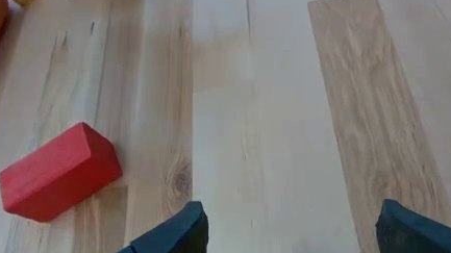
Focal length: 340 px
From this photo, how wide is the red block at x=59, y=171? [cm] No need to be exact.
Approximately 4 cm.
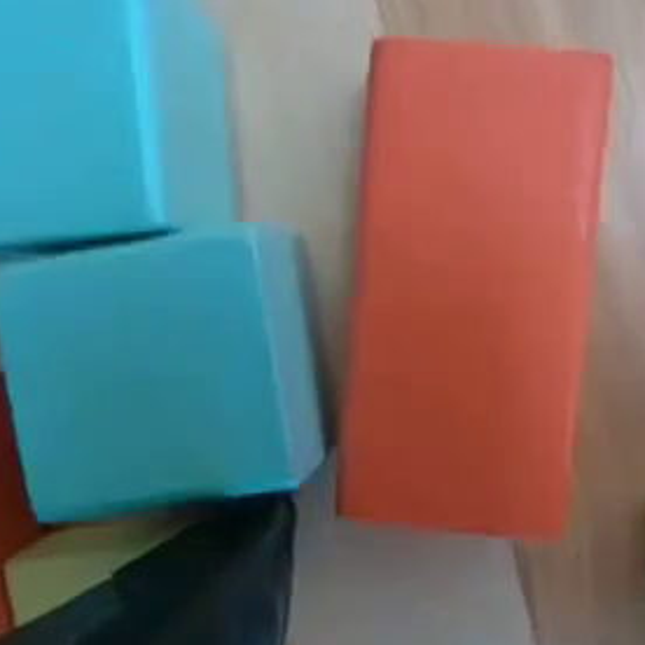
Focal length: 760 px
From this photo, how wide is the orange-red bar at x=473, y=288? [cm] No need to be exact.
Approximately 3 cm.
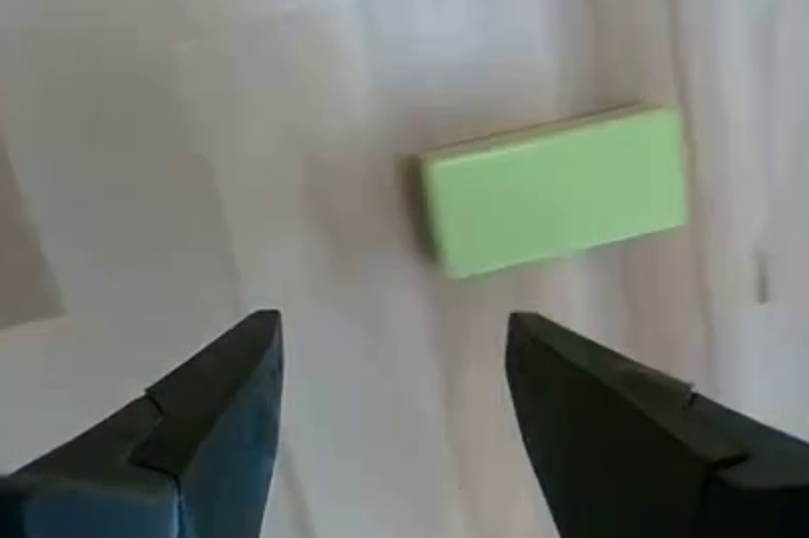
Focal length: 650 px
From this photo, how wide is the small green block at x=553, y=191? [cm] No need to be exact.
Approximately 3 cm.
